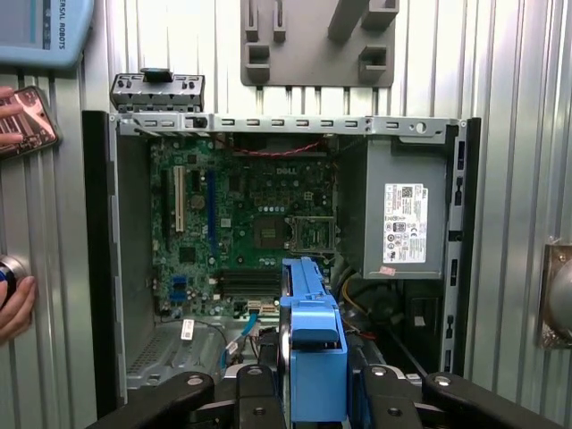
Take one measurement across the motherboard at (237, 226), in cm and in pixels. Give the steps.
Actual size ≈ 24.6 cm
Edges: (152, 227), (334, 225)
Size in the image = √((334 - 152)² + (227 - 225)²) = 182 px
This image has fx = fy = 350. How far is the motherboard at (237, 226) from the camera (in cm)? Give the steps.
Distance = focal length × actual size / size in the image = 350 × 24.6 / 182 = 47.3 cm
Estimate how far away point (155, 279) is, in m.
0.479
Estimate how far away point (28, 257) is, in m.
0.492
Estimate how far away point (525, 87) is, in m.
0.489
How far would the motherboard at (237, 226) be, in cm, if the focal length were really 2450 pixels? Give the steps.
Distance = focal length × actual size / size in the image = 2450 × 24.6 / 182 = 331.2 cm
